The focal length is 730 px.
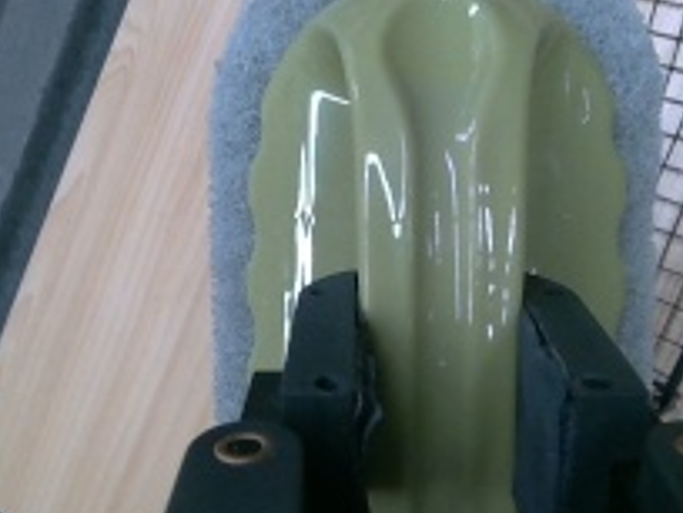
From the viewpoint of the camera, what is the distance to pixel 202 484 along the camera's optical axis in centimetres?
6.6

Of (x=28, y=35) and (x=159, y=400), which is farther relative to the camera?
(x=28, y=35)

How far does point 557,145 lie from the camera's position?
108 mm

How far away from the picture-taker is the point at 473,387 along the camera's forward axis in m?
0.091

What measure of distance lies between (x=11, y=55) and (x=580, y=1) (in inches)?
63.96

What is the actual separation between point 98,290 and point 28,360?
7.5 cm

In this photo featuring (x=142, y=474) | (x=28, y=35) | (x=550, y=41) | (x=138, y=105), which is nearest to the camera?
(x=550, y=41)

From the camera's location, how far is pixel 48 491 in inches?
17.57

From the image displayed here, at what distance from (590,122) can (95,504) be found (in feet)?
1.317

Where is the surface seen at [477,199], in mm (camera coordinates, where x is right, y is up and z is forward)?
(17, 7, 92)

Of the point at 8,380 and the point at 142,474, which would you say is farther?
the point at 8,380

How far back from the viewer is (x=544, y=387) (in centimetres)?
8.3

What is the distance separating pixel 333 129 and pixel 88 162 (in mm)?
394

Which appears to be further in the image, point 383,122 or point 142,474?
point 142,474

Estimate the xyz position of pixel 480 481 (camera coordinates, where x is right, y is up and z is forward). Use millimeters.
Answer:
(18, -29, 91)

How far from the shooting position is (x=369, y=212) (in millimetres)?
94

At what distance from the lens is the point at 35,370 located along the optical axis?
0.465m

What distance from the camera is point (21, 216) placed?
1452 mm

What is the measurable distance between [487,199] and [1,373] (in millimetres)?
466

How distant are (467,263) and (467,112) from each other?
0.75 inches

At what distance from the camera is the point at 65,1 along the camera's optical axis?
1.468 m

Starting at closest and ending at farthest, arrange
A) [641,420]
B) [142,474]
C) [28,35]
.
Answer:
[641,420], [142,474], [28,35]

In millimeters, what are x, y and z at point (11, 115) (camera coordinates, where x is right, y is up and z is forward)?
(-671, 285, 1503)
